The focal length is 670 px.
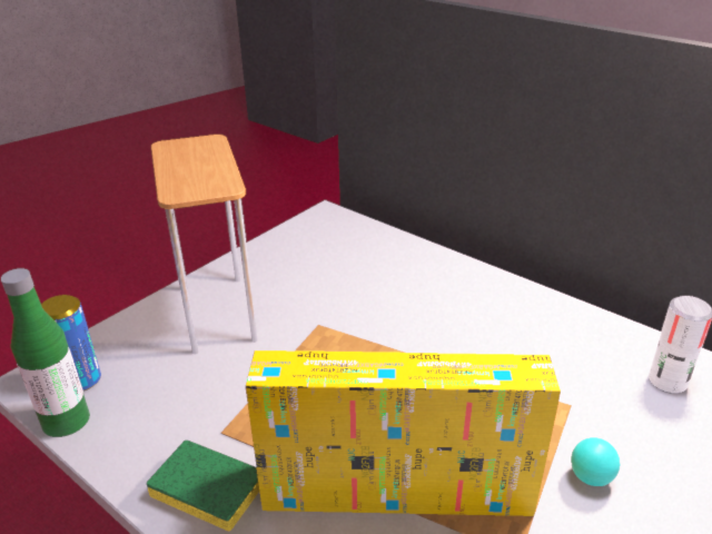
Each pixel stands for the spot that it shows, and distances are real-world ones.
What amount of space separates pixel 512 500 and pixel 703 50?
2.075ft

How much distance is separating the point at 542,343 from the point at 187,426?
0.530 metres

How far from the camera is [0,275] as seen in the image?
2535 millimetres

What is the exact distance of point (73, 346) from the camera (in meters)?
0.898

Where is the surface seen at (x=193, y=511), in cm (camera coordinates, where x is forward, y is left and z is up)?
(76.2, 18.4, -27.6)

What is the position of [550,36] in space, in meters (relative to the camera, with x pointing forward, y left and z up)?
(1.008, -0.293, 0.349)

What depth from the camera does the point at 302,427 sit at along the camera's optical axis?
69.3 cm

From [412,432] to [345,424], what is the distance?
69 mm

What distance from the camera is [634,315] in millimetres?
1121

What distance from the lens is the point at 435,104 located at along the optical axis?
1.198 m

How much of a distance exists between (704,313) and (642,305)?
250 millimetres

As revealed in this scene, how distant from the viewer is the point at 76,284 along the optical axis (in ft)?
8.136

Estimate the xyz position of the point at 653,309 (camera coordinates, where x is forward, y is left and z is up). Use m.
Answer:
(1.093, -0.489, -0.071)

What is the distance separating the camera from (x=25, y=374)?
81.7 centimetres

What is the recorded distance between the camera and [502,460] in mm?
709

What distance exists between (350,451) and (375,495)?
0.251 ft

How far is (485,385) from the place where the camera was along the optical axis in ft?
2.163

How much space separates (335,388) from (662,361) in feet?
1.638
